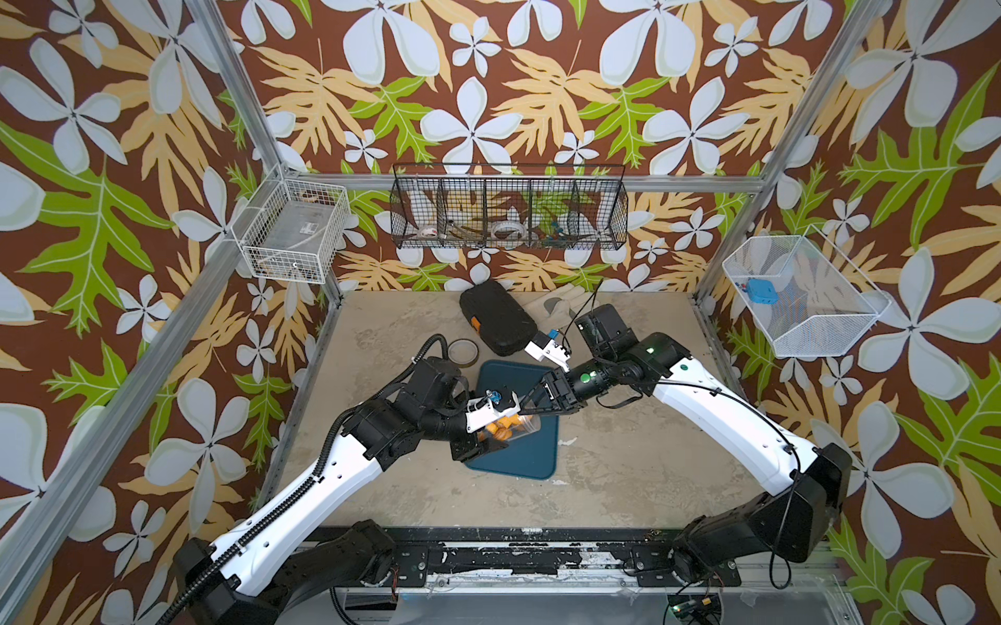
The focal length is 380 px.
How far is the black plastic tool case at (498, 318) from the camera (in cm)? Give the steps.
Real span ≈ 17.4 cm
Edges: (475, 335), (520, 300)
Span in the image = √((520 − 475)² + (335 − 300)²) = 57 px
Depth = focal length × real span ÷ span in the image = 380 × 17.4 ÷ 57 = 116.0 cm
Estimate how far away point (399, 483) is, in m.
0.86
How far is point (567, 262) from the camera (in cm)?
117.8
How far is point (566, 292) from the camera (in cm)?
123.5
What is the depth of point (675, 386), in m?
0.50
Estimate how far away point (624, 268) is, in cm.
120.3
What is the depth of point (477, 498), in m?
0.85
